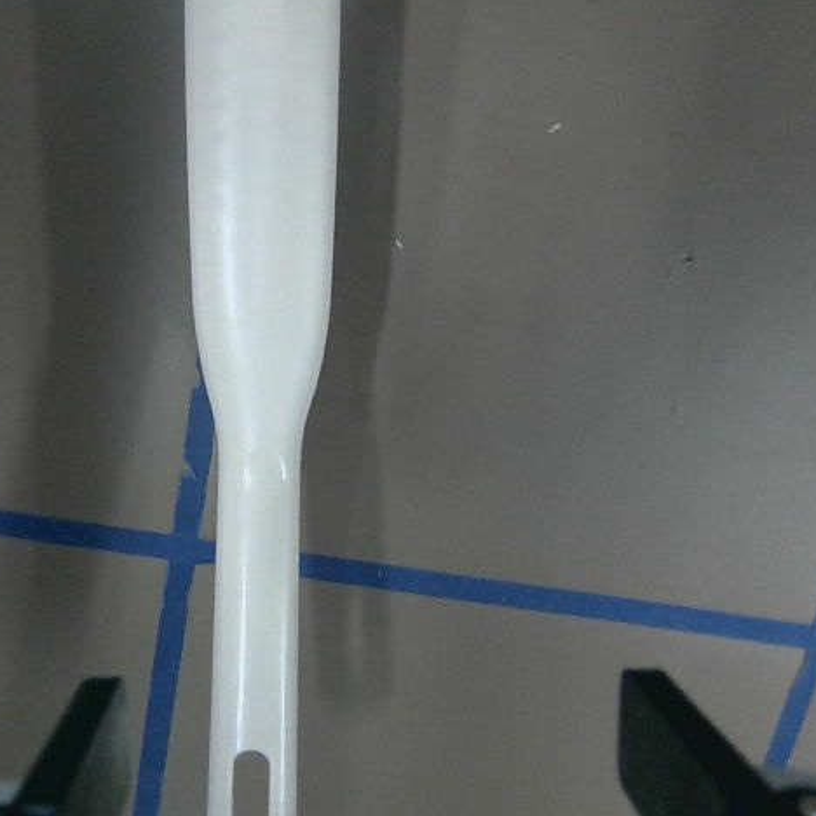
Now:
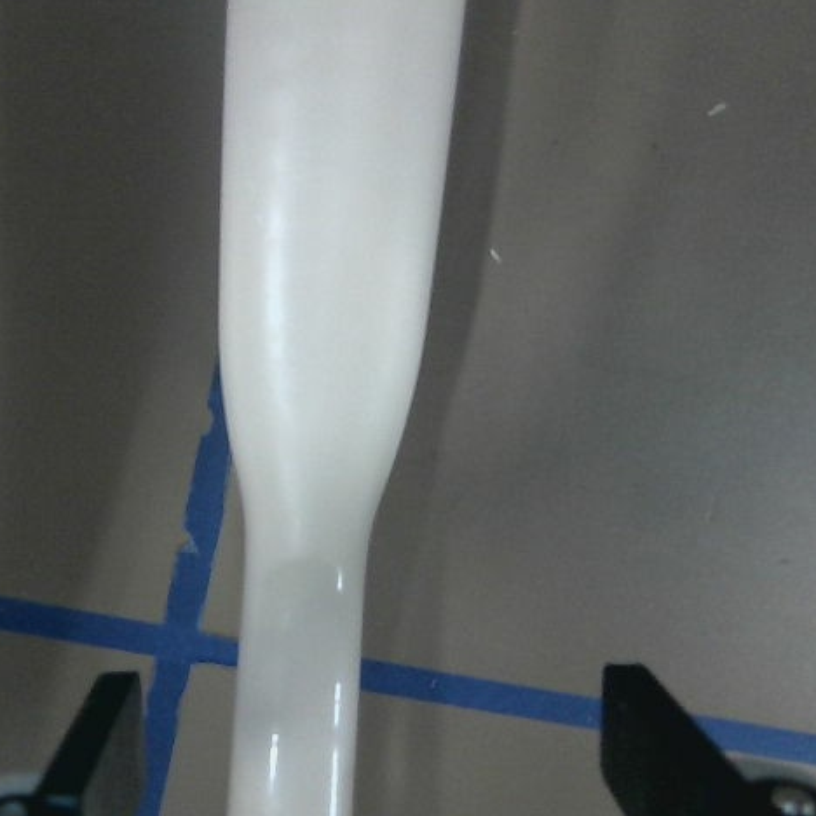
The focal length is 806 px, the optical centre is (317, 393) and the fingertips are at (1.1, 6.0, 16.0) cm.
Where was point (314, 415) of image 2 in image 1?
[259, 358]
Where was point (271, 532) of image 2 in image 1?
[234, 446]
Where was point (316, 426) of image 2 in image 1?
[260, 365]
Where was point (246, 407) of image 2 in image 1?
[213, 352]
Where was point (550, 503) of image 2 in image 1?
[456, 429]
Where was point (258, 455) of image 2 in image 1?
[223, 386]
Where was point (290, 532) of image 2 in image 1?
[247, 445]
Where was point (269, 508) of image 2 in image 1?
[232, 426]
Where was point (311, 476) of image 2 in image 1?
[260, 400]
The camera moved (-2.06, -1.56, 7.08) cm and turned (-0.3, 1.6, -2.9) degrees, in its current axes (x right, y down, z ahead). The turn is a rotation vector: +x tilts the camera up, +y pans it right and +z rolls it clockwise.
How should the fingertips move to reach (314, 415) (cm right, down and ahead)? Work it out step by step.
Same point in image 1: (259, 358)
Lens distortion: small
With the camera's turn undone = (259, 358) rotated by (0.3, -1.6, 2.9) degrees = (238, 350)
Parallax in x = 238 - 314 = -76 px
Pixels from centre = 238 - 317 = -79 px
Depth = (focal length * move right - pixels from centre * move ahead) / parallax = (806 * (-2.06) - (-79) * 7.08) / (-76) = (-1660.36 - (-559.32)) / (-76) = -1101.04 / (-76) = 14.5 cm
Right of the camera = (x - centre x) * depth / focal length = (314 - 317) * 14.5 / 806 = -0.1 cm
Down from the camera = (y - centre y) * depth / focal length = (415 - 393) * 14.5 / 806 = 0.4 cm
From the fingertips = (right, down, depth) - fingertips = (-0.1, 0.4, 14.5) - (1.1, 6.0, 16.0) = (-1.2, -5.6, -1.5) cm
Between the fingers? no
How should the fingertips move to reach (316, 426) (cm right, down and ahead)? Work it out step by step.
Same point in image 1: (260, 365)
Lens distortion: small
With the camera's turn undone = (260, 365) rotated by (0.3, -1.6, 2.9) degrees = (239, 357)
Parallax in x = 239 - 316 = -77 px
Pixels from centre = 239 - 317 = -78 px
Depth = (focal length * move right - pixels from centre * move ahead) / parallax = (806 * (-2.06) - (-78) * 7.08) / (-77) = (-1660.36 - (-552.24)) / (-77) = -1108.12 / (-77) = 14.4 cm
Right of the camera = (x - centre x) * depth / focal length = (316 - 317) * 14.4 / 806 = 0.0 cm
Down from the camera = (y - centre y) * depth / focal length = (426 - 393) * 14.4 / 806 = 0.6 cm
From the fingertips = (right, down, depth) - fingertips = (0.0, 0.6, 14.4) - (1.1, 6.0, 16.0) = (-1.1, -5.4, -1.6) cm
Between the fingers? no
